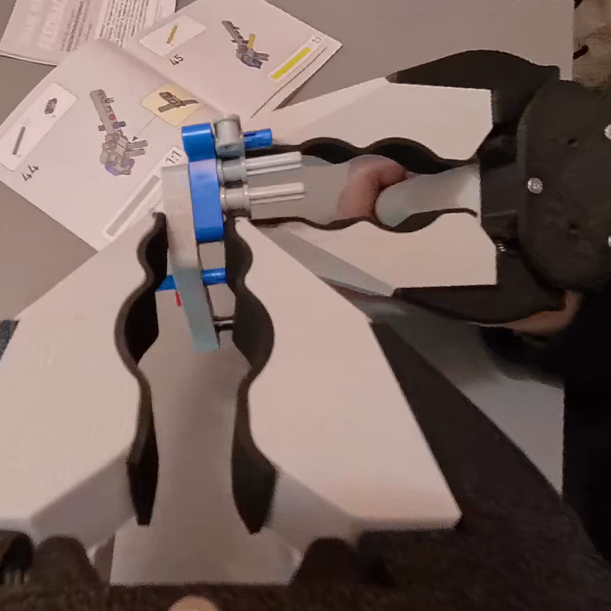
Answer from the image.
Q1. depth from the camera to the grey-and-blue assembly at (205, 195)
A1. about 13.7 centimeters

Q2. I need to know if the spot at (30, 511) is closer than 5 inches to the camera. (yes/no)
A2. yes

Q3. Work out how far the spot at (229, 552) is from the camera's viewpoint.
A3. about 20.5 centimeters

